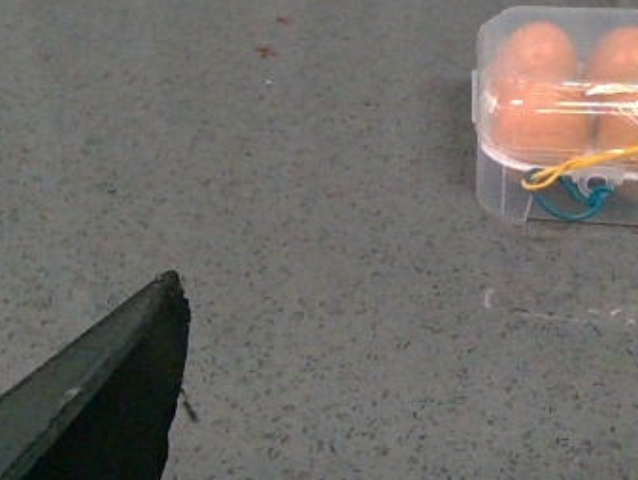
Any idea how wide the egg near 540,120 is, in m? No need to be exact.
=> 0.04 m
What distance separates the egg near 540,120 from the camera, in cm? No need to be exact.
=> 31 cm
